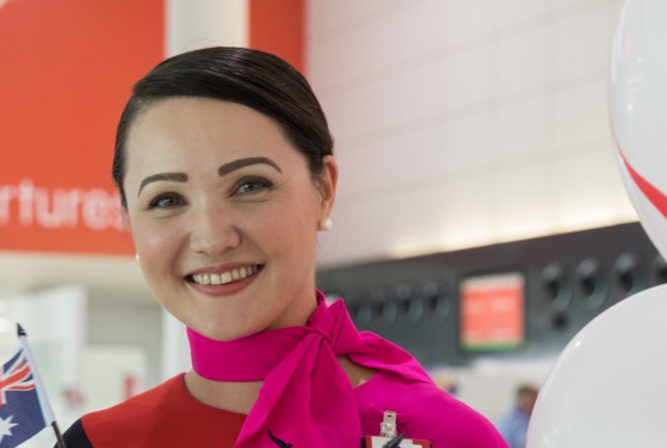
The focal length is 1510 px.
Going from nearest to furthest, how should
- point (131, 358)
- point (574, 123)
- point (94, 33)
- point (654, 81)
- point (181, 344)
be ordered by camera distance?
1. point (654, 81)
2. point (181, 344)
3. point (574, 123)
4. point (94, 33)
5. point (131, 358)

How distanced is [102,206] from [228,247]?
11.8 meters

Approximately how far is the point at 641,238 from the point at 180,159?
8.65 metres

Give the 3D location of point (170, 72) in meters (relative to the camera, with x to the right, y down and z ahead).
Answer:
(-0.15, -0.14, 1.42)

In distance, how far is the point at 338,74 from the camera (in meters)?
13.8

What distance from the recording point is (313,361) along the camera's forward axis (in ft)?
4.56

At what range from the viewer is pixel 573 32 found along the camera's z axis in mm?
11116

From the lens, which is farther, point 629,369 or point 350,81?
point 350,81

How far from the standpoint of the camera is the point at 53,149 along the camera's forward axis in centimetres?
1292

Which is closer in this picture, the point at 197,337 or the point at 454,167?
the point at 197,337

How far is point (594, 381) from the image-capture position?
142cm

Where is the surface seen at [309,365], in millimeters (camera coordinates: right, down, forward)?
(-23, 130, 1383)

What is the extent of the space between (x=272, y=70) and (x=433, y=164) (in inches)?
439

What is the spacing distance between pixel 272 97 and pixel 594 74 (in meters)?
9.72

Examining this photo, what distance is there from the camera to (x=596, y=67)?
10.9 meters

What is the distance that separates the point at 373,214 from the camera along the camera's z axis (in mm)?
13313

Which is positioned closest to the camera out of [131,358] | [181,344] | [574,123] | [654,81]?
[654,81]

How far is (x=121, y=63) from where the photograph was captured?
43.3ft

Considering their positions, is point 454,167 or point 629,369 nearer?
point 629,369

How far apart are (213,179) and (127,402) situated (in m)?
0.28

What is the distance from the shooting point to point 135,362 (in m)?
27.8

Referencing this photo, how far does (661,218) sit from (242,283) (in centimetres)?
38

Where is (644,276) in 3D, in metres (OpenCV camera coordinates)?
(2.00, 0.34, 9.81)
